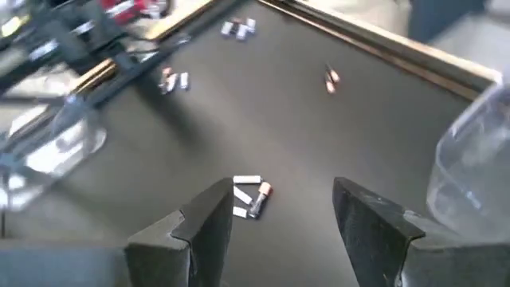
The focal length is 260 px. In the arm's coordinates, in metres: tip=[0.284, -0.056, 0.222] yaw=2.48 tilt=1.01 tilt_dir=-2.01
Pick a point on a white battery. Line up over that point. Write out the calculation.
White battery: at (241, 179)
Spot straight below the gripper: (337, 274)
Gap right in the picture ≈ -0.113 m
Gap up in the picture ≈ 0.129 m
Picture right, in the arm's axes = (cos(yaw), sin(yaw)) = (cos(2.48), sin(2.48)) = (-0.789, 0.614)
Picture up, in the arm's axes = (-sin(yaw), cos(yaw)) = (-0.614, -0.789)
Move = gap right × picture right + gap up × picture up = -0.113 × (-0.789, 0.614) + 0.129 × (-0.614, -0.789) = (0.010, -0.171) m
Goal = tip + move = (0.284, -0.056) + (0.010, -0.171) = (0.294, -0.227) m
Length of the move = √(0.010² + (-0.171)²) = 0.171 m
Lined up to begin with (within 0.02 m)? 0.171 ≥ 0.02, so no
